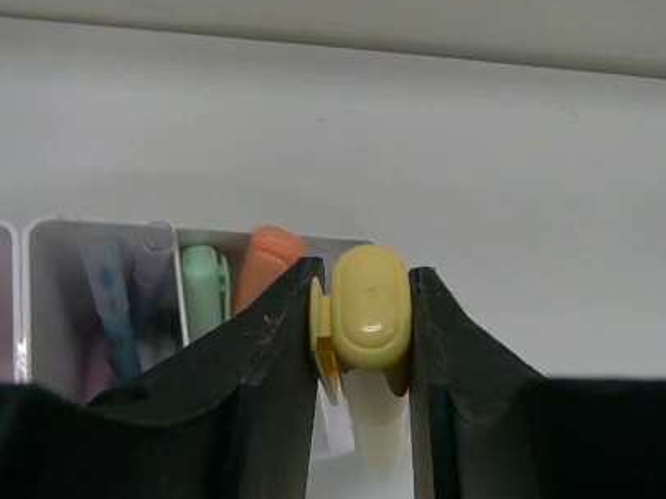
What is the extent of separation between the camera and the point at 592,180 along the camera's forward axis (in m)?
0.440

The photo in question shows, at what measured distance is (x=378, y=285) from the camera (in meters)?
0.132

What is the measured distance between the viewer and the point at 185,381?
84 millimetres

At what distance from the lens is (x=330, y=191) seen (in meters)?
0.397

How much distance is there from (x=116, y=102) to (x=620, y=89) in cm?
36.5

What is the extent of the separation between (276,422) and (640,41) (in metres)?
0.469

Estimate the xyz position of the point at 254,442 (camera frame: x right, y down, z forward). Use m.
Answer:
(-0.009, 0.023, 0.082)

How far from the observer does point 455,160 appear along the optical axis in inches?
16.67

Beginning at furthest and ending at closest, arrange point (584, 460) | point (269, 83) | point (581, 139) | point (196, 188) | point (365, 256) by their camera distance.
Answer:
point (581, 139) → point (269, 83) → point (196, 188) → point (365, 256) → point (584, 460)

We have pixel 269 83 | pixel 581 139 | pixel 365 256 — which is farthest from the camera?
pixel 581 139

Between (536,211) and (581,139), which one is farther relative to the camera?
(581,139)

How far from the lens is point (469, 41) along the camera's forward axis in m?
0.444

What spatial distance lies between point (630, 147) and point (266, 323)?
0.430 m

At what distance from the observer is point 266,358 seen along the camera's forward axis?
9.3cm

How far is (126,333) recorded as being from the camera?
0.275 meters

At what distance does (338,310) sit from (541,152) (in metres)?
0.351

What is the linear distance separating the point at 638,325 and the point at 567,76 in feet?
0.635

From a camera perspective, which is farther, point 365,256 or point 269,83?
point 269,83

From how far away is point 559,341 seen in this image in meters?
0.391

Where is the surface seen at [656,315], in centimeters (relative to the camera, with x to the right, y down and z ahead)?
(21.4, 4.4, 41.2)

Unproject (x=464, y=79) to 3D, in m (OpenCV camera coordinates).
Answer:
(0.094, -0.122, 0.449)

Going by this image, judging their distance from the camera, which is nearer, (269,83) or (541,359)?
(541,359)

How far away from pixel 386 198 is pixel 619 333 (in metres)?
0.172
